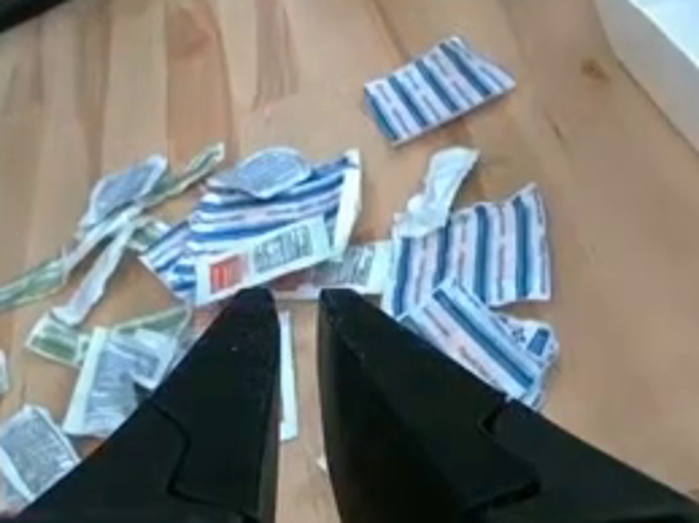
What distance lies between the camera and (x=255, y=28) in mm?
555

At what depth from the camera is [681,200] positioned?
1.127ft

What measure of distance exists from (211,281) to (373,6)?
0.221 metres

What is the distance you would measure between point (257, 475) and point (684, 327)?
270mm

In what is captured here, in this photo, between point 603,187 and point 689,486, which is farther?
point 603,187

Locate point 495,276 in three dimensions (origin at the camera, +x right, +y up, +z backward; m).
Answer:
(0.054, -0.005, -0.347)

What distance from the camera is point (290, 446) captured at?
33.0cm

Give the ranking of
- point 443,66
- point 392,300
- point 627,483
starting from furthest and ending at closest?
point 443,66 > point 392,300 > point 627,483

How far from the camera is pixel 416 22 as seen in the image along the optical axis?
1.612 ft

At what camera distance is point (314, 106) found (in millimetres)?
470

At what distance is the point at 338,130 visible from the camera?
0.448m

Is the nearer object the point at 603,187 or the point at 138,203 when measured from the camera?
the point at 603,187

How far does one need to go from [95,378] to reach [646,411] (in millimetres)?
216

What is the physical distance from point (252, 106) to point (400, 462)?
0.433 m

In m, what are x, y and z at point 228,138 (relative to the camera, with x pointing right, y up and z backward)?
(-0.068, 0.068, -0.480)

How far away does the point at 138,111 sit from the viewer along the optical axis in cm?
53.5

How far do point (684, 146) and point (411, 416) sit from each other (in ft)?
1.038

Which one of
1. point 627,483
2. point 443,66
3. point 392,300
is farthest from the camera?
point 443,66

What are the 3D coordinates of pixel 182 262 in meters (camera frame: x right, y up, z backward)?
(-0.078, -0.001, -0.404)

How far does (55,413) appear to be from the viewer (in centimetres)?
38.2

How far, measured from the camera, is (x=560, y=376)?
1.025 feet

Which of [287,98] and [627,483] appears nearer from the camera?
[627,483]
